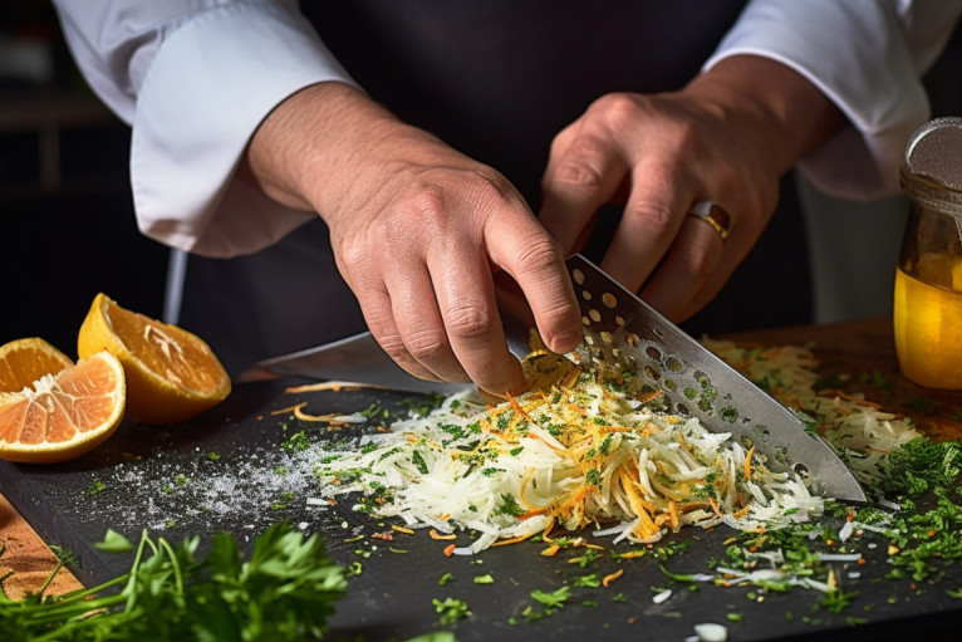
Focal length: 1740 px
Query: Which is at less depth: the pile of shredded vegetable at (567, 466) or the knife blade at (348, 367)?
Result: Weighing the pile of shredded vegetable at (567, 466) against the knife blade at (348, 367) for camera distance, the nearer is the pile of shredded vegetable.
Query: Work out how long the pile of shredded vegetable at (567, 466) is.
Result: Measured end to end, the pile of shredded vegetable at (567, 466) is approximately 0.198 metres.
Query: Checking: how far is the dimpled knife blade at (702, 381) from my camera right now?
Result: The dimpled knife blade at (702, 381) lies at roughly 0.754 metres from the camera.
